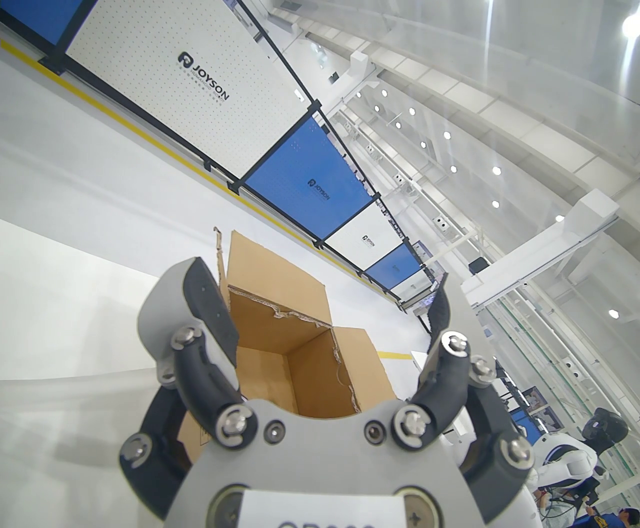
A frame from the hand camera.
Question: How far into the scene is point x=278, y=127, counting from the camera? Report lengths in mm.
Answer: 2142 millimetres from the camera.

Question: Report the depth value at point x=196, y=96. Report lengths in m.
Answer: About 1.746 metres from the camera.

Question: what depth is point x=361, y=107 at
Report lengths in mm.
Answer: Somewhere near 9054 millimetres.

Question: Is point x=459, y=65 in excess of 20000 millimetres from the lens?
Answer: No.

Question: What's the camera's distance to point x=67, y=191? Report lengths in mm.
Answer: Depth: 1020 millimetres.

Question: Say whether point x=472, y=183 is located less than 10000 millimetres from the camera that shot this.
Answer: Yes.

